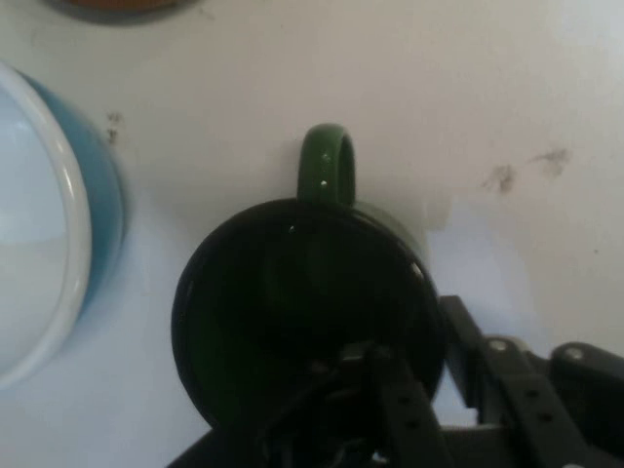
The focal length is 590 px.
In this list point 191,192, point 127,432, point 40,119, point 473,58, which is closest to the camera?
point 40,119

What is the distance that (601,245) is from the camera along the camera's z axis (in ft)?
0.783

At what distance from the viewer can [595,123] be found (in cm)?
23.2

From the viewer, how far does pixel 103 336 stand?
29.8 cm

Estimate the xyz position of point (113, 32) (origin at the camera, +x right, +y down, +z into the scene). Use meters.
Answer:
(-0.090, -0.091, 0.269)

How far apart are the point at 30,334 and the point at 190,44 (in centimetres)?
16.5

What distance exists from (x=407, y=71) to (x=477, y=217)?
6.7 cm

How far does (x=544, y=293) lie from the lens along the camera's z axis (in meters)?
0.247

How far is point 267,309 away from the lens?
8.75 inches

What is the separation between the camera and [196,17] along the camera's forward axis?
25.9 centimetres

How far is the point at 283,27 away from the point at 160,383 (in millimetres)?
179

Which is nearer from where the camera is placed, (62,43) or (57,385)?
(62,43)

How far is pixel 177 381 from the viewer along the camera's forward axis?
0.295m

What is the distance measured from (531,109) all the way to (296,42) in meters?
0.100

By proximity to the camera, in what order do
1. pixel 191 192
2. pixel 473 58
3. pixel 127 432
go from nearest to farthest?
pixel 473 58, pixel 191 192, pixel 127 432

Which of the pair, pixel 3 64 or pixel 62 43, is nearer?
pixel 3 64

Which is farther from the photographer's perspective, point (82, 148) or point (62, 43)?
point (62, 43)

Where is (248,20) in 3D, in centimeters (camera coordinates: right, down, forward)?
(-2.8, -9.1, 25.5)

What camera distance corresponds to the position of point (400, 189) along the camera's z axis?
0.828ft

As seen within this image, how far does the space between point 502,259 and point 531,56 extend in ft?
0.270

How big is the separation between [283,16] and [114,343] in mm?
177

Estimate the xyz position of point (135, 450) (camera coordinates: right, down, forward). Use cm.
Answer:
(-9.1, 11.2, 30.5)

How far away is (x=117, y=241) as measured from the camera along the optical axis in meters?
0.268
